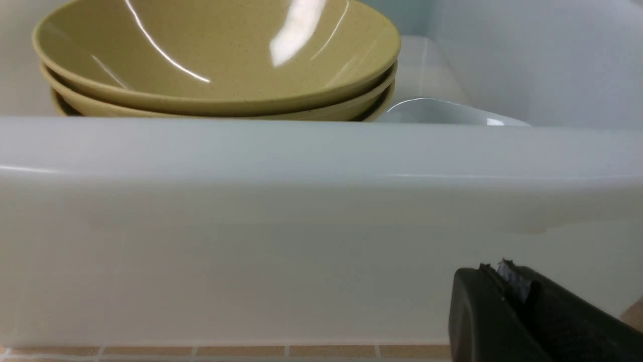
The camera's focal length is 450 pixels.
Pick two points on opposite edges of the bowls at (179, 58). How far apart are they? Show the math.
True span ~ 18.9 cm
Opposite edges: (40, 58), (397, 58)
Span in pixels = 397 - 40 = 357 px
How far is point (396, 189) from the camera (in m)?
0.144
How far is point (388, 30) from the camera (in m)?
0.311
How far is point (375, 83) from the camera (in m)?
0.262
